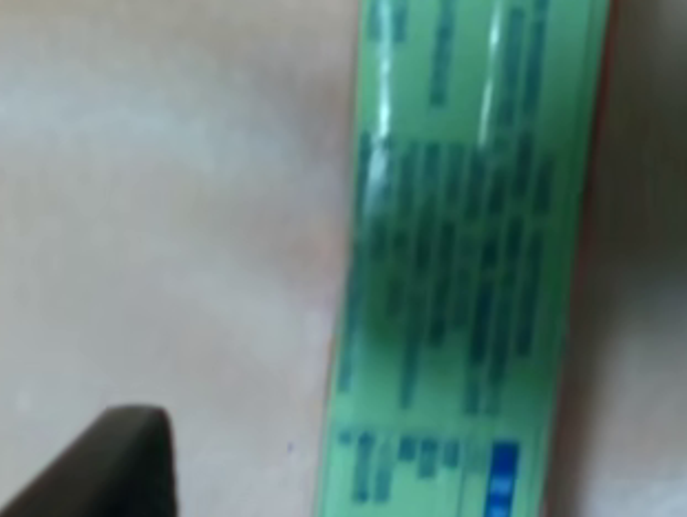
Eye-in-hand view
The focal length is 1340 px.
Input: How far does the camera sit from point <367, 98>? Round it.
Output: roughly 6 inches
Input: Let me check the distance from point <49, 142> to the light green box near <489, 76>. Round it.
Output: roughly 2 inches
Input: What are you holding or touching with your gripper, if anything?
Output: Your gripper doesn't appear to be holding or touching anything.
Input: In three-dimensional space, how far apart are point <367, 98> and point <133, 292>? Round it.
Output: roughly 2 inches
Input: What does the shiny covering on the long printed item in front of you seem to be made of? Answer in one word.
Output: Plastic
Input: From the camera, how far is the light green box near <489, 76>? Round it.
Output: roughly 6 inches
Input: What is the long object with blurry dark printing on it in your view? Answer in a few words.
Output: A green package or box
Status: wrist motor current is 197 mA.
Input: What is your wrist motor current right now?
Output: Your wrist motor current is 197 mA.
